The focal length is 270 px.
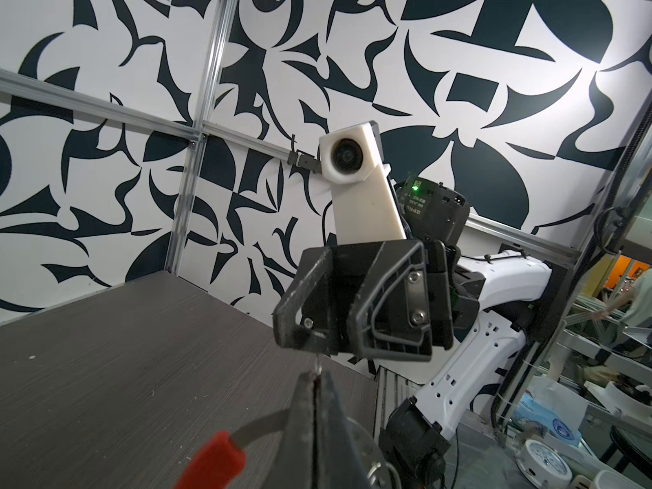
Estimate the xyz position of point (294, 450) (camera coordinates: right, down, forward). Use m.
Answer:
(-0.007, 0.044, 0.064)

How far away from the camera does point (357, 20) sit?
669mm

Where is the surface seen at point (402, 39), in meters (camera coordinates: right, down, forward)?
(0.184, -0.465, 0.653)

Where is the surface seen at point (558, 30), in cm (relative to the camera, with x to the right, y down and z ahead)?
(49.1, -42.5, 58.6)

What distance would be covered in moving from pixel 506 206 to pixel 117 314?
0.933 metres

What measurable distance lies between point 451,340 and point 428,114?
0.631 metres

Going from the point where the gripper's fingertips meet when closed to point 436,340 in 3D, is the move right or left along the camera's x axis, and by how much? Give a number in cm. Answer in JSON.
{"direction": "right", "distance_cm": 7.2}

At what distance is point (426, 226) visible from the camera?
246mm

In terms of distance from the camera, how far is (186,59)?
69.2 cm

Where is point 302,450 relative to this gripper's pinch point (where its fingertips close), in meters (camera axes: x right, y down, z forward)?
(0.000, -0.003, -0.032)

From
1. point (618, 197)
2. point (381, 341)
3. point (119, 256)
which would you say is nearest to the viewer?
point (381, 341)

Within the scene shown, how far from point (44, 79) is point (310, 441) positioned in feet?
2.276

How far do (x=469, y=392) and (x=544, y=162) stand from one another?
1.662ft

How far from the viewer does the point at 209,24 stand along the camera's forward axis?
2.348 feet

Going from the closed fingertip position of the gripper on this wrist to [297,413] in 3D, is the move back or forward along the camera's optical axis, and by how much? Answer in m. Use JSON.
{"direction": "back", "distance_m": 0.020}

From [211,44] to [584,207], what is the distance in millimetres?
1008

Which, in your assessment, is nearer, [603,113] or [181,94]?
[603,113]

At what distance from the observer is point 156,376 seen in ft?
1.677

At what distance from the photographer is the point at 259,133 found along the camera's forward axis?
2.538ft

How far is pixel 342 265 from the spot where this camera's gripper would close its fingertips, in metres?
0.098

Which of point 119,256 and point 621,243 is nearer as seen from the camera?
point 621,243

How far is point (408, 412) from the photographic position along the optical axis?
448mm

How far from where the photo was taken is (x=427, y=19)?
0.636 metres

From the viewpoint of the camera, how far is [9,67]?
1.315 ft

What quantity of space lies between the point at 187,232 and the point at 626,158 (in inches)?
44.03

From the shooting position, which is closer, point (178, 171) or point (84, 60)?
point (84, 60)

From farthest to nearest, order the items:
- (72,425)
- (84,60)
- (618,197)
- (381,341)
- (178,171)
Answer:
(178,171) > (618,197) > (84,60) > (72,425) > (381,341)
